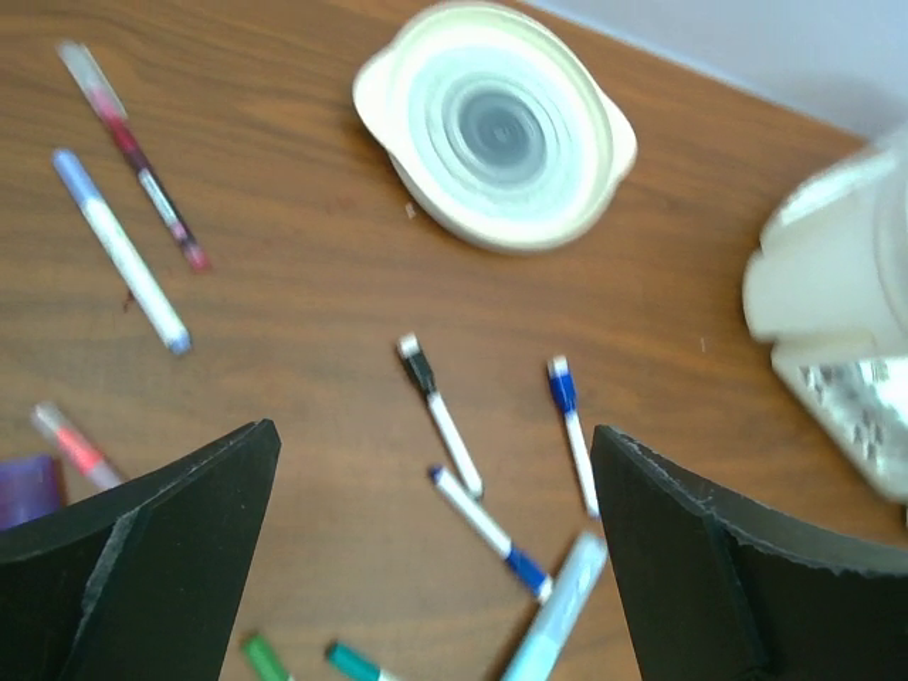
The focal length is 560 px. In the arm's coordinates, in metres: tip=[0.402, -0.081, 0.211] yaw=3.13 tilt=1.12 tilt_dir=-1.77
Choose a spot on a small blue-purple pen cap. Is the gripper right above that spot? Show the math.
Small blue-purple pen cap: pixel (67, 163)
Going straight down, the gripper lands at: (324, 461)
Error right in the image ≈ -0.149 m
Error up in the image ≈ 0.153 m
Image right, in the arm's axes = (cos(yaw), sin(yaw)) = (cos(3.13), sin(3.13)) = (-1.000, 0.012)
Image up, in the arm's axes = (-sin(yaw), cos(yaw)) = (-0.012, -1.000)
Move = error right · image right + error up · image up = -0.149 · (-1.000, 0.012) + 0.153 · (-0.012, -1.000) = (0.147, -0.155) m
Target = tip + move = (0.402, -0.081) + (0.147, -0.155) = (0.549, -0.236) m
Distance to move = √(0.147² + (-0.155)²) = 0.214 m
Lined up (within 0.02 m)? 0.214 ≥ 0.02, so no
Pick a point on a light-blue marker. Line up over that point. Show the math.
Light-blue marker: pixel (134, 270)
Going straight down, the gripper lands at: (324, 461)
Error right in the image ≈ -0.110 m
Error up in the image ≈ 0.099 m
Image right, in the arm's axes = (cos(yaw), sin(yaw)) = (cos(3.13), sin(3.13)) = (-1.000, 0.012)
Image up, in the arm's axes = (-sin(yaw), cos(yaw)) = (-0.012, -1.000)
Move = error right · image right + error up · image up = -0.110 · (-1.000, 0.012) + 0.099 · (-0.012, -1.000) = (0.109, -0.100) m
Target = tip + move = (0.402, -0.081) + (0.109, -0.100) = (0.511, -0.181) m
Distance to move = √(0.109² + (-0.100)²) = 0.148 m
Lined up before moving (within 0.02 m)? 0.148 ≥ 0.02, so no
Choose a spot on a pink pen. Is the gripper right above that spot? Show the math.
Pink pen: pixel (51, 424)
Going straight down, the gripper lands at: (324, 461)
Error right in the image ≈ -0.135 m
Error up in the image ≈ 0.014 m
Image right, in the arm's axes = (cos(yaw), sin(yaw)) = (cos(3.13), sin(3.13)) = (-1.000, 0.012)
Image up, in the arm's axes = (-sin(yaw), cos(yaw)) = (-0.012, -1.000)
Move = error right · image right + error up · image up = -0.135 · (-1.000, 0.012) + 0.014 · (-0.012, -1.000) = (0.135, -0.016) m
Target = tip + move = (0.402, -0.081) + (0.135, -0.016) = (0.537, -0.097) m
Distance to move = √(0.135² + (-0.016)²) = 0.136 m
Lined up (within 0.02 m)? 0.136 ≥ 0.02, so no
